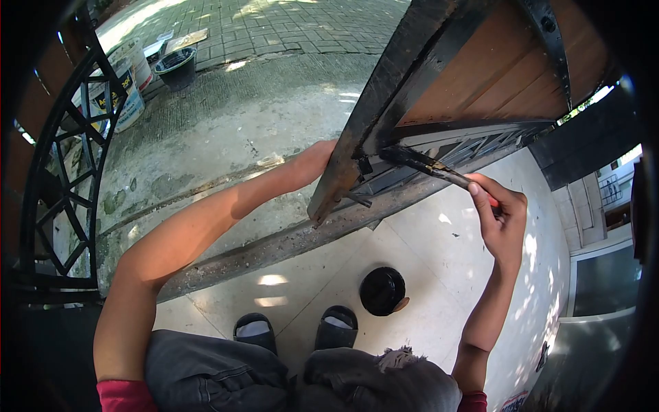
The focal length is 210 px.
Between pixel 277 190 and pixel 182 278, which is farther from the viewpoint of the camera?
pixel 182 278

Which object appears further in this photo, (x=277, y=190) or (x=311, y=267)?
(x=311, y=267)

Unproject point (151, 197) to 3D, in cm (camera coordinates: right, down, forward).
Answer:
(-64.9, -5.1, 58.6)

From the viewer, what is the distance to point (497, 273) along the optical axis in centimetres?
21.4

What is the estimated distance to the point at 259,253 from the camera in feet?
2.054

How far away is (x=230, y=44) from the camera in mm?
1080

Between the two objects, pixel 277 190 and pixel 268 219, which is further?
pixel 268 219

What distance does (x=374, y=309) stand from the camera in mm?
557

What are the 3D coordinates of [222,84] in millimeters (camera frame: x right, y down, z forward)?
(-577, -705, 914)

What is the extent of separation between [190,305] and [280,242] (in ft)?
1.152

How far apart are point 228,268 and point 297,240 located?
0.242 meters

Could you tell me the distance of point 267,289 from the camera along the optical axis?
544mm

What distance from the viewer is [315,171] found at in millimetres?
302

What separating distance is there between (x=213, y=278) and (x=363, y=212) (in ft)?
1.809

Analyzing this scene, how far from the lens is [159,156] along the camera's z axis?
682 millimetres

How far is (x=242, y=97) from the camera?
0.883 meters

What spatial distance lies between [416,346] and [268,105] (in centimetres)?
117.4

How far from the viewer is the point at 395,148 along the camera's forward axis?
0.260 m

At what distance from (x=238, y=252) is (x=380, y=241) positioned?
1.457ft

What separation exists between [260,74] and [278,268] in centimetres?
104.4

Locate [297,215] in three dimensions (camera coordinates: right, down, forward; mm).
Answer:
(-88, 12, 640)
